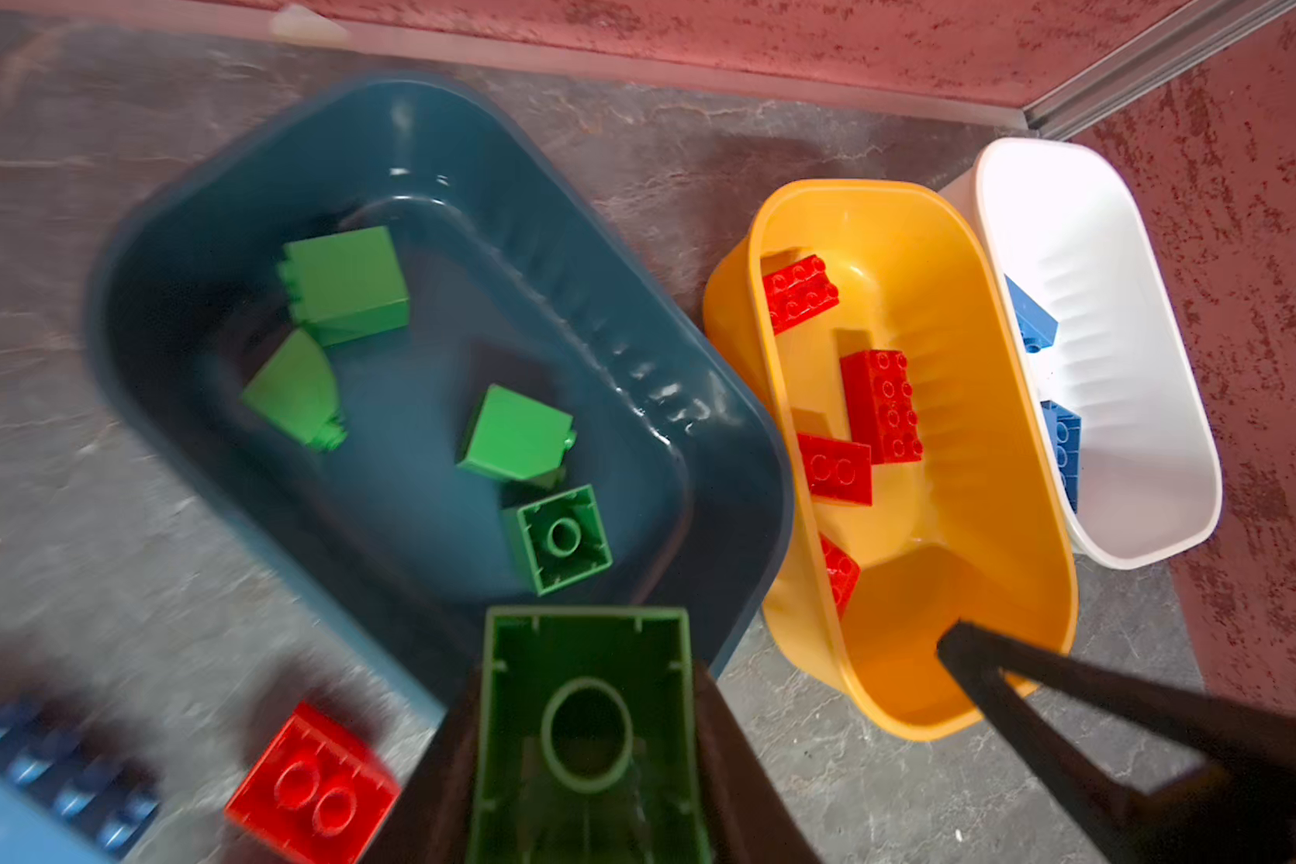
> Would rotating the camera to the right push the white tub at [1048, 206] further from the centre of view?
no
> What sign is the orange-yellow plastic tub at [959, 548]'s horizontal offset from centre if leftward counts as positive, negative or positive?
negative
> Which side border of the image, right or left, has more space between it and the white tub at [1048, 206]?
left
